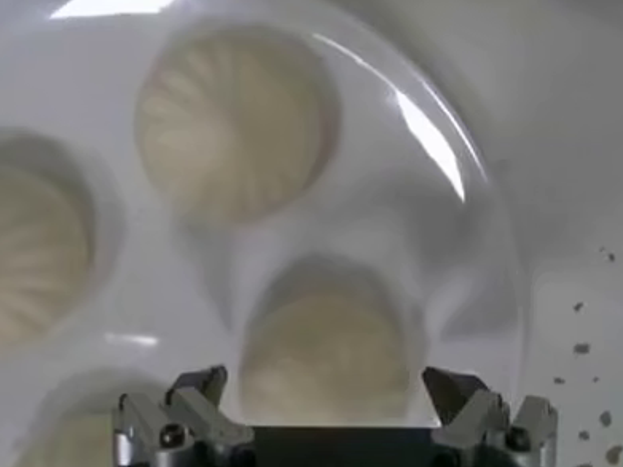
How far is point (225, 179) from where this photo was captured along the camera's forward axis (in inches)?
9.54

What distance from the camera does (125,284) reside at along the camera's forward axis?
241mm

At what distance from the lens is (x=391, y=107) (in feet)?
0.781

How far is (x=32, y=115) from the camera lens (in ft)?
0.754

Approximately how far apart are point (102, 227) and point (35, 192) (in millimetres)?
33

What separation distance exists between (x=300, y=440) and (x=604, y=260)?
0.661ft

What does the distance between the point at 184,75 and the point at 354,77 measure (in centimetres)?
7.6

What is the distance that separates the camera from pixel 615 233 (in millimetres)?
274

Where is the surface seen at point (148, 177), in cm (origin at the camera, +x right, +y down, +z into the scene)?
(-7.5, -2.6, 24.0)

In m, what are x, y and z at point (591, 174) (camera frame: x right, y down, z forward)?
(0.145, -0.030, 0.272)

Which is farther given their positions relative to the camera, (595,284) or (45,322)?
(595,284)

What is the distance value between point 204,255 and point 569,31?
0.215 metres

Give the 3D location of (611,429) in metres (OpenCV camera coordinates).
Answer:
(0.160, 0.105, 0.276)

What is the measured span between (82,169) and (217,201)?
6.3cm

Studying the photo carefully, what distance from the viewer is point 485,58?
265 millimetres

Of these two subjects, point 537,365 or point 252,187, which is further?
point 537,365

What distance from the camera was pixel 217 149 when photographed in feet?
0.790

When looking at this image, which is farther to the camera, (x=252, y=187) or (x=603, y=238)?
(x=603, y=238)

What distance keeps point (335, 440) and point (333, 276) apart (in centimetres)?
10.2

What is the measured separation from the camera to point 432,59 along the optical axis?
26.1 cm

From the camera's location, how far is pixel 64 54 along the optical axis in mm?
226
